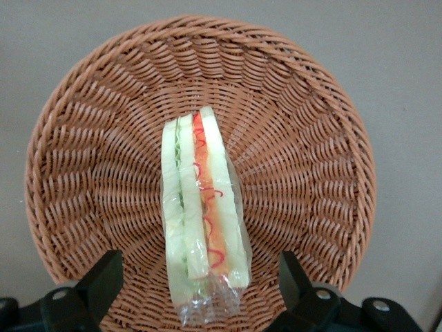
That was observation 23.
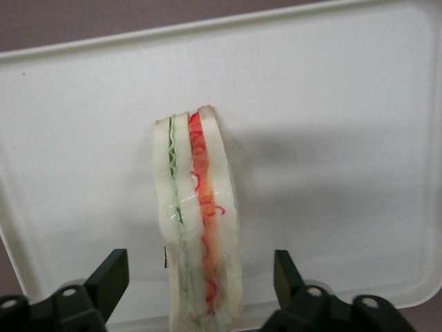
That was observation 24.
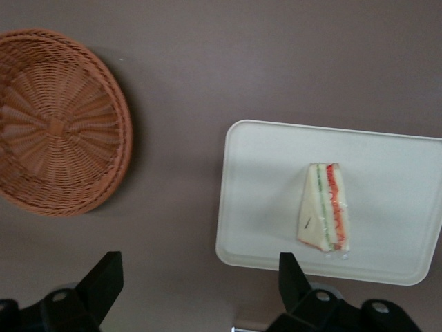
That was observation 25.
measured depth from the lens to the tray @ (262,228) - 484 mm.
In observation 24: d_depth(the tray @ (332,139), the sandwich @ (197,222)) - 58 mm.
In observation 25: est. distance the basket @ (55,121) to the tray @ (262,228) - 406 mm.
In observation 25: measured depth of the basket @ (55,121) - 456 mm.
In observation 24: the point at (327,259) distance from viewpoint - 246 mm.
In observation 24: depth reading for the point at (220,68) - 204 mm.
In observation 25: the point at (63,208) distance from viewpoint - 455 mm.
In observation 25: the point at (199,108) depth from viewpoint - 449 mm.
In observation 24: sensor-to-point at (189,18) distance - 196 mm.
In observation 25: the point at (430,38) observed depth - 401 mm.
